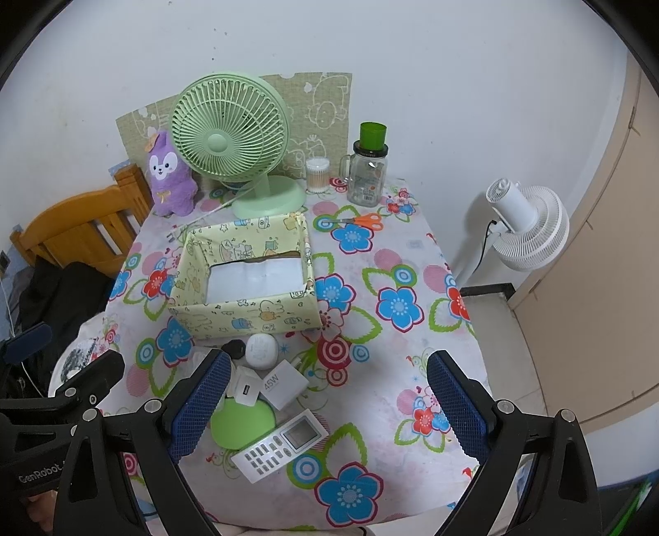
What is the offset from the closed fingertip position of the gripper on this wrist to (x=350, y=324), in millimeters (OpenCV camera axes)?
(33, 27, 250)

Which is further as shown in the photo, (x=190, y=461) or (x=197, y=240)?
(x=197, y=240)

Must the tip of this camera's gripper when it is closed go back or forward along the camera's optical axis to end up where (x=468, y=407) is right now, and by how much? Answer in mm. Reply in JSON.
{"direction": "back", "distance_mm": 60}

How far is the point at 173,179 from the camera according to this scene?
1.543 feet

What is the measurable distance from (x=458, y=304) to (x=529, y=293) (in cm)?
106.0

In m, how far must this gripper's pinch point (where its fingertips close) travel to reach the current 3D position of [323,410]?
0.218

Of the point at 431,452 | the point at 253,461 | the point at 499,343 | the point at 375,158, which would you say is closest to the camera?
the point at 253,461

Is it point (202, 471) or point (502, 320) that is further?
point (502, 320)

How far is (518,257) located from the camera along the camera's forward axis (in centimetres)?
55.8

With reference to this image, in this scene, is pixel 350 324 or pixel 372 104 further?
pixel 372 104

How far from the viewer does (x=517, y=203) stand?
1.677 ft

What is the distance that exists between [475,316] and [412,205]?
0.951 m

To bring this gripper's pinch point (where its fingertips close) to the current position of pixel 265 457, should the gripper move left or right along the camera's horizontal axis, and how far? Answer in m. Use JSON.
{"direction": "left", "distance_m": 0.075}

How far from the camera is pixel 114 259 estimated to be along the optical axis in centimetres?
70.5

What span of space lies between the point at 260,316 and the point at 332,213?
0.308 metres

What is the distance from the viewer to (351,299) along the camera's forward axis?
405mm

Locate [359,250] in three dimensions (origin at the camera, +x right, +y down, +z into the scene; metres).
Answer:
(0.060, -0.059, 0.468)

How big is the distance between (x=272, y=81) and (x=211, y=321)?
19.55 inches

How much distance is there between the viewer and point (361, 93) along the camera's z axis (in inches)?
17.83

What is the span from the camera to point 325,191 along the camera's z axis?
584 millimetres

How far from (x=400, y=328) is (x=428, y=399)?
0.118 metres

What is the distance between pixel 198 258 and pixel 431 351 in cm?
39.5

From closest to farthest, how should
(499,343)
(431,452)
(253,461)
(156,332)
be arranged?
(253,461), (431,452), (156,332), (499,343)

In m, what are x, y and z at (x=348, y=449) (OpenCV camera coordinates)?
(0.027, 0.212, 0.271)

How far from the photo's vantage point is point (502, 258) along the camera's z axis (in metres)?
0.638

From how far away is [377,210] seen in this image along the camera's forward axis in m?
0.544

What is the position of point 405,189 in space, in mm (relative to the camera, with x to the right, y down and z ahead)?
(199, -237, 599)
